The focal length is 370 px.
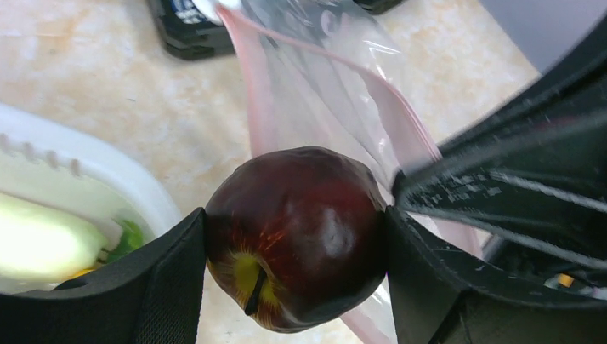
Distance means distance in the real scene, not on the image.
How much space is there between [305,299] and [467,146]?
0.265 feet

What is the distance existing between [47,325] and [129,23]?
39.6 centimetres

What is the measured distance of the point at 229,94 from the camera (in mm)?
388

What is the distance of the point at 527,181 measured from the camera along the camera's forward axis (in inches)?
5.20

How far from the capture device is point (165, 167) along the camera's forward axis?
1.135 feet

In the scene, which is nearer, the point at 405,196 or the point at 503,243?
the point at 405,196

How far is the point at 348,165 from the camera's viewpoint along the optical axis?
0.452ft

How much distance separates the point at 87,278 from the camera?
0.08m

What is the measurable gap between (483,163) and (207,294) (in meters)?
0.27

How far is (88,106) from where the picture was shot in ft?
1.11

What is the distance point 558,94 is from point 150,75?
348 mm

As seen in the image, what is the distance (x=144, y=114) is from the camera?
0.35m

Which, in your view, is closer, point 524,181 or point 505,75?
point 524,181

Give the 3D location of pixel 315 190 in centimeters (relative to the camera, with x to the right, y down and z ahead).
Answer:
(0.4, 0.6, 12.3)

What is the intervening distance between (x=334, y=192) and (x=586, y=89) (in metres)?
0.09

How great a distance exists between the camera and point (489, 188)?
0.450 feet

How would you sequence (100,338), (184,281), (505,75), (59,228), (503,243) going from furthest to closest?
(505,75) > (503,243) > (59,228) > (184,281) > (100,338)

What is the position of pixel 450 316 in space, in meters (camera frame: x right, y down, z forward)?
(0.031, 0.030, 0.077)

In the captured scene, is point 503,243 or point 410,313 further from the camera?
point 503,243

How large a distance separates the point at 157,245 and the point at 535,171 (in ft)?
0.42

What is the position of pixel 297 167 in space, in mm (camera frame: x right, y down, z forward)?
(-2, -2, 129)

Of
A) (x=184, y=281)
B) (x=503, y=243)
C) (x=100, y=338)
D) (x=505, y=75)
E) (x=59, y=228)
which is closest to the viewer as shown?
(x=100, y=338)

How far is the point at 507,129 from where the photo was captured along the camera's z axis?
0.13m
